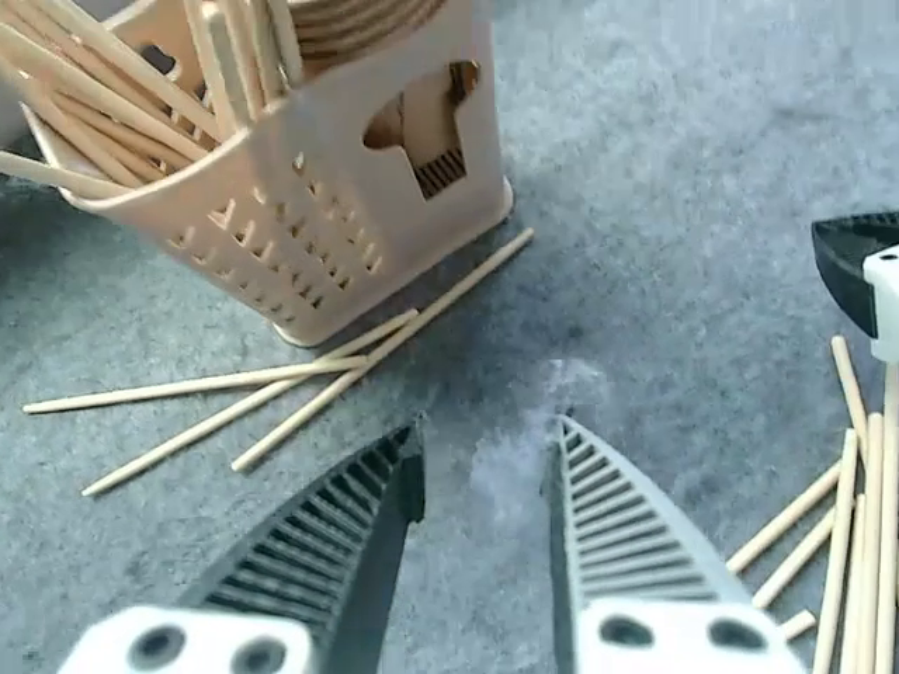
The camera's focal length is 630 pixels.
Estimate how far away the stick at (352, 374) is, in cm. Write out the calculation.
True size ≈ 18.9 cm
Edge pixels: (235, 469), (533, 231)
Size in the image = √((533 - 235)² + (469 - 231)²) = 381 px
Depth = focal length × true size / size in the image = 630 × 18.9 / 381 = 31.3 cm
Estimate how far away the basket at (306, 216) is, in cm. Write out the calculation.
True size ≈ 13.0 cm
Edge pixels: (200, 272), (491, 36)
Size in the image = √((491 - 200)² + (272 - 36)²) = 375 px
Depth = focal length × true size / size in the image = 630 × 13.0 / 375 = 21.8 cm
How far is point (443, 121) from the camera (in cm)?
24.4
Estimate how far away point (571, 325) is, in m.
0.305
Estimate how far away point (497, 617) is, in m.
0.273
